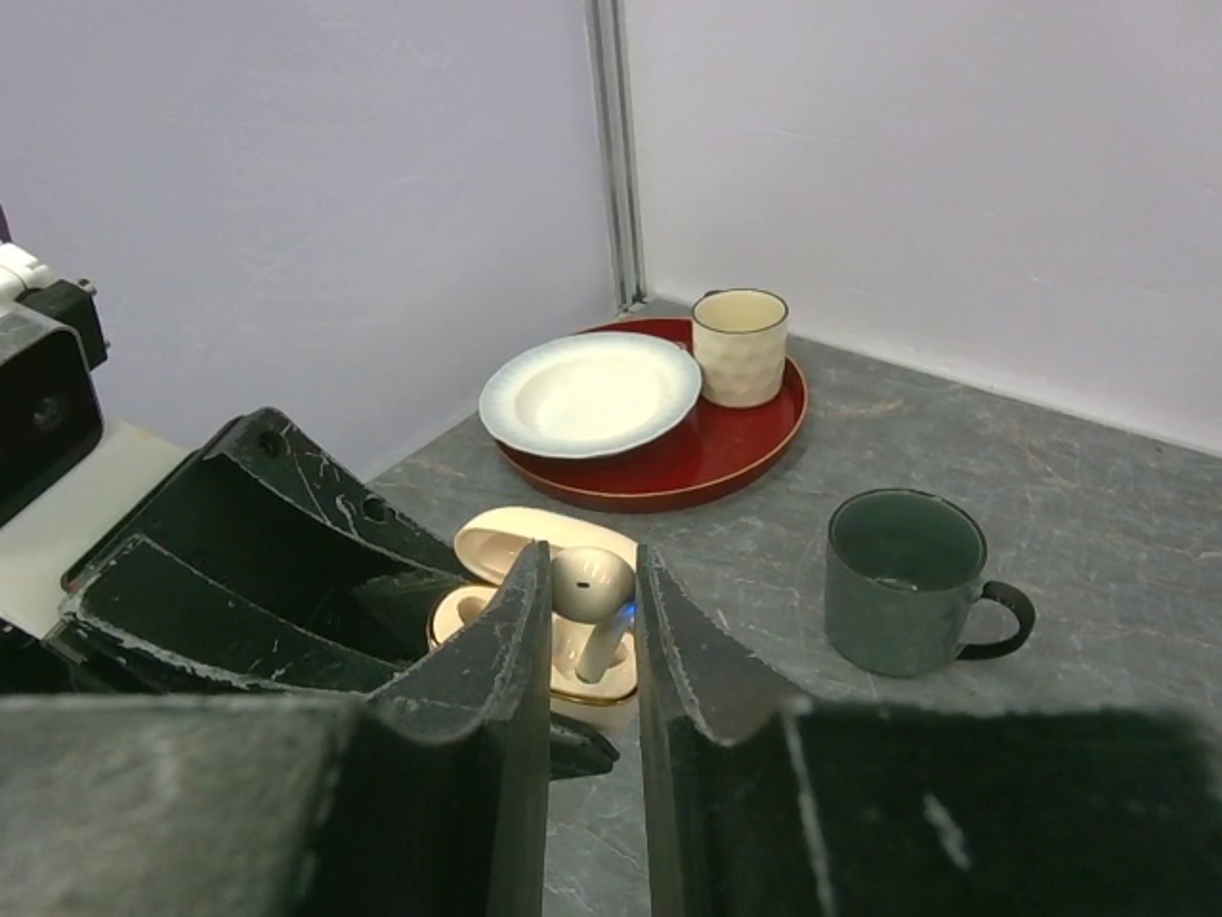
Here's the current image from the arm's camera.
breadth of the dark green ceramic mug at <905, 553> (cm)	9.5
